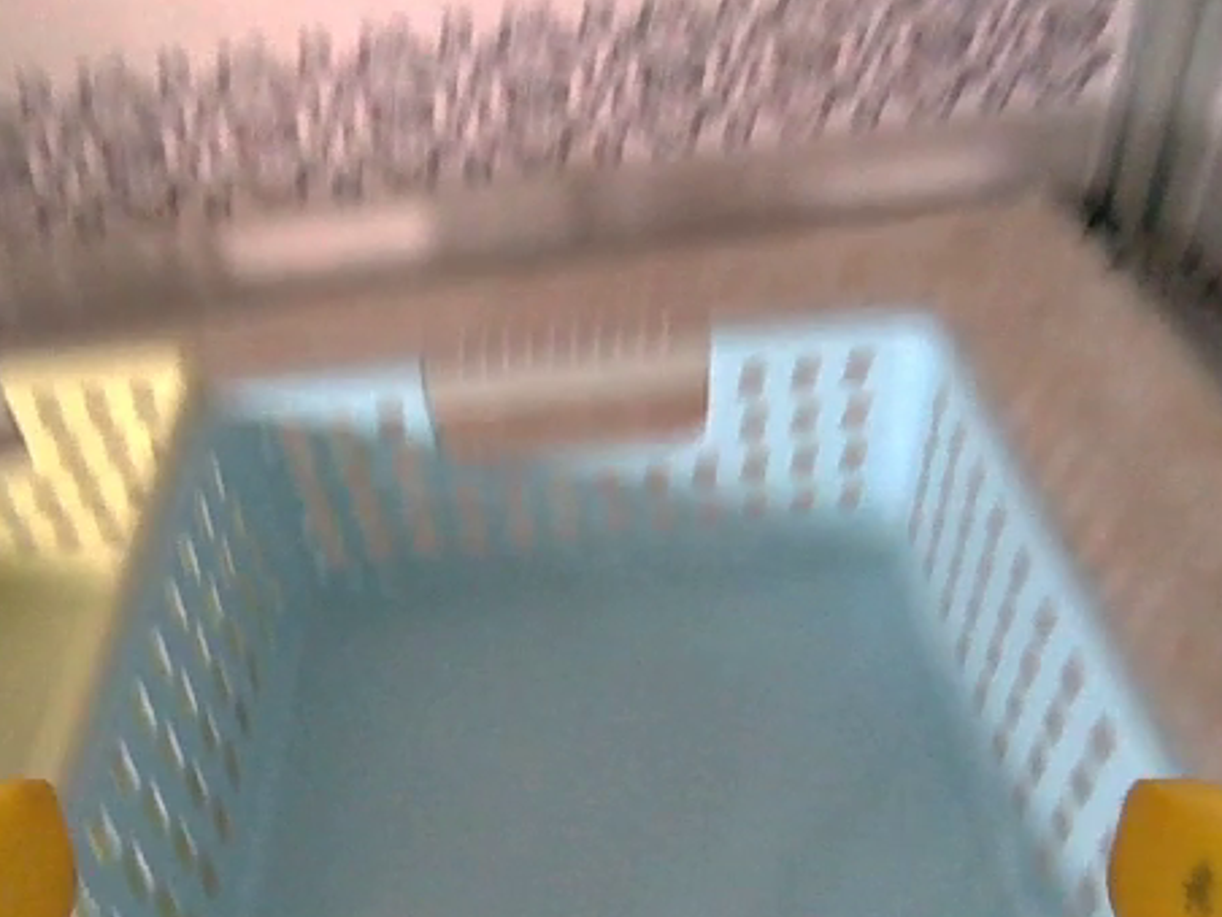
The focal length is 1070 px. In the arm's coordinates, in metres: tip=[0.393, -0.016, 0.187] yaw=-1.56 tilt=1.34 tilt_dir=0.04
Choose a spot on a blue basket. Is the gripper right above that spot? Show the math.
Blue basket: pixel (993, 588)
Where the gripper would land: below the picture
Gap right in the picture ~ 0.092 m
Gap up in the picture ~ 0.142 m
Picture right, in the arm's axes = (cos(yaw), sin(yaw)) = (cos(-1.56), sin(-1.56)) = (0.011, -1.000)
Picture up, in the arm's axes = (-sin(yaw), cos(yaw)) = (1.000, 0.011)
Move = gap right * picture right + gap up * picture up = 0.092 * (0.011, -1.000) + 0.142 * (1.000, 0.011) = (0.143, -0.090) m
Goal = tip + move = (0.393, -0.016) + (0.143, -0.090) = (0.536, -0.106) m
Distance to move = sqrt(0.143**2 + (-0.090)**2) = 0.169 m
Lined up (within 0.02 m)? 0.169 >= 0.02, so no
